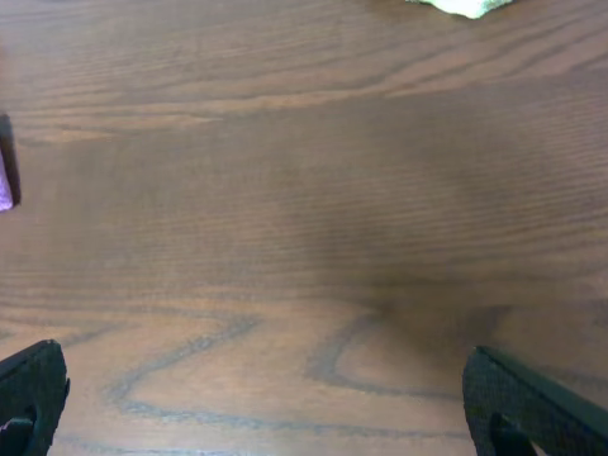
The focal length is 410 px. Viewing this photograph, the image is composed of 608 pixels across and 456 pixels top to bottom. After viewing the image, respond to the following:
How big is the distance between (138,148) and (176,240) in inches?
4.03

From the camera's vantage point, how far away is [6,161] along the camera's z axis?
0.36m

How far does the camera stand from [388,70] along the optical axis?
0.36 meters

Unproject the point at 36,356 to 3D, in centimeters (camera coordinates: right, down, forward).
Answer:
(-5.5, 2.6, 7.8)

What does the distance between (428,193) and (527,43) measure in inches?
6.62

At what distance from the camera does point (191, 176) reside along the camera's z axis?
0.33m

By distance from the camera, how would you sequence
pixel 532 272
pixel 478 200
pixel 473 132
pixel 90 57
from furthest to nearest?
pixel 90 57 → pixel 473 132 → pixel 478 200 → pixel 532 272

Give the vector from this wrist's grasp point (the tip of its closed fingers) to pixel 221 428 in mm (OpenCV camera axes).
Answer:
(-41, 89, 154)

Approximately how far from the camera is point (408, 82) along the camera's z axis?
354 millimetres

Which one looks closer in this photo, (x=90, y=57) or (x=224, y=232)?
(x=224, y=232)

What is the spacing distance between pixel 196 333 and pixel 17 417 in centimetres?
20.5

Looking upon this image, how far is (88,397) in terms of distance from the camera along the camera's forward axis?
26.1cm

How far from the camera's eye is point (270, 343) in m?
0.27

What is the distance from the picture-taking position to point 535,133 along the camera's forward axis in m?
0.32

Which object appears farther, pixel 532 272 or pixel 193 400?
pixel 532 272

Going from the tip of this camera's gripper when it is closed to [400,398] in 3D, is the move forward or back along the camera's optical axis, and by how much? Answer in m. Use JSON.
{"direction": "forward", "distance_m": 0.155}

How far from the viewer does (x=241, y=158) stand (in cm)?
33.6

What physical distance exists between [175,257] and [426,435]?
200 mm

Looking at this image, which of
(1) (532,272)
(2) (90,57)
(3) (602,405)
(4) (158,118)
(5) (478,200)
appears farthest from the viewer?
(2) (90,57)

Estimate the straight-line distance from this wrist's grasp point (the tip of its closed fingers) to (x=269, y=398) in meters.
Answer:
0.17

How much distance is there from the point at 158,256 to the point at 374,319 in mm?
163

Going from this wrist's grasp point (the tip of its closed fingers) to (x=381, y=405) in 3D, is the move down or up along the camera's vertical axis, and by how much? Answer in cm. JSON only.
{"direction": "down", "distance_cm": 7.1}

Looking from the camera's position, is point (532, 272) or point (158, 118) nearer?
point (532, 272)

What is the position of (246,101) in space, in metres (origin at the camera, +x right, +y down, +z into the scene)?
(-0.052, -0.112, 0.362)

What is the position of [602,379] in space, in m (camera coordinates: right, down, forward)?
(0.166, 0.085, 0.248)

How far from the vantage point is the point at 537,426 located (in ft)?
0.24

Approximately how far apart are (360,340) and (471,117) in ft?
0.64
